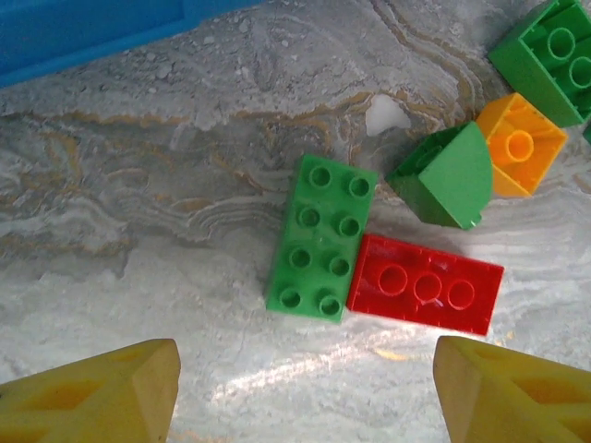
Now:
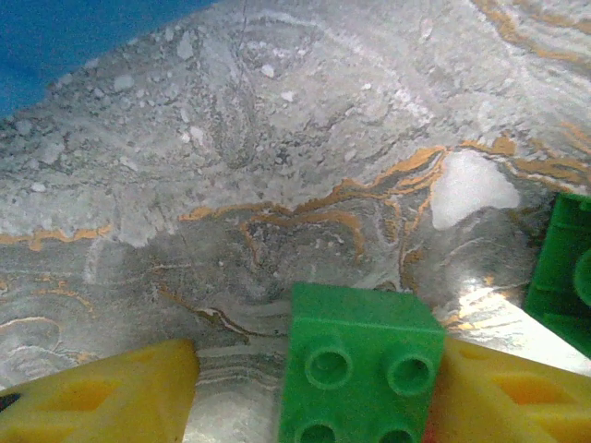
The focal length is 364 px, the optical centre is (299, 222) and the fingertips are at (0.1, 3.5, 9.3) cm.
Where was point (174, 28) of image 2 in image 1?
[239, 16]
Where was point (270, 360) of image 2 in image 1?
[274, 207]
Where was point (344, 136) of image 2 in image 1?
[322, 81]
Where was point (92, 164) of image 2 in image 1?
[185, 81]
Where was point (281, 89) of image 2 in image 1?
[291, 53]
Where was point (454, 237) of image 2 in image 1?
[378, 141]
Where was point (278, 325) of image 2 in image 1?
[280, 185]
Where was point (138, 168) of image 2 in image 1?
[211, 85]
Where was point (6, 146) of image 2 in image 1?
[138, 66]
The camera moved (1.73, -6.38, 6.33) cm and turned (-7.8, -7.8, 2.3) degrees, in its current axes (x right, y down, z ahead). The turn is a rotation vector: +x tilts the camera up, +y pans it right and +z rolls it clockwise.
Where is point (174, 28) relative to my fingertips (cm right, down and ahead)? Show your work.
In image 1: (239, 16)
Lens distortion: small
With the camera's turn undone = (239, 16) rotated by (7.8, 7.8, -2.3) degrees = (276, -50)
Shift in x = 276 - 174 = 102 px
Pixels from centre = 276 - 299 = -23 px
Depth = (focal length * move right - pixels from centre * move ahead) / shift = (364 * 1.73 - (-23) * 6.33) / 102 = (629.72 - (-145.59)) / 102 = 775.31 / 102 = 7.6 cm
Right of the camera = (x - centre x) * depth / focal length = (174 - 299) * 7.6 / 364 = -2.6 cm
Down from the camera = (y - centre y) * depth / focal length = (28 - 222) * 7.6 / 364 = -4.1 cm
From the fingertips = (right, down, depth) - fingertips = (-2.6, -4.1, 7.6) - (0.1, 3.5, 9.3) = (-2.7, -7.6, -1.7) cm
Between the fingers? no
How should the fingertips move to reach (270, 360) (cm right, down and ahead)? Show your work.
In image 1: (274, 207)
Lens distortion: small
With the camera's turn undone = (274, 207) rotated by (7.8, 7.8, -2.3) degrees = (322, 157)
Shift in y = 157 - 360 = -203 px
Pixels from centre = 157 - 222 = -65 px
Depth = (focal length * move down - pixels from centre * move ahead) / shift = (364 * (-6.38) - (-65) * 6.33) / (-203) = (-2322.32 - (-411.45)) / (-203) = -1910.87 / (-203) = 9.4 cm
Right of the camera = (x - centre x) * depth / focal length = (270 - 299) * 9.4 / 364 = -0.7 cm
Down from the camera = (y - centre y) * depth / focal length = (360 - 222) * 9.4 / 364 = 3.6 cm
From the fingertips = (right, down, depth) - fingertips = (-0.7, 3.6, 9.4) - (0.1, 3.5, 9.3) = (-0.8, 0.1, 0.1) cm
Between the fingers? yes
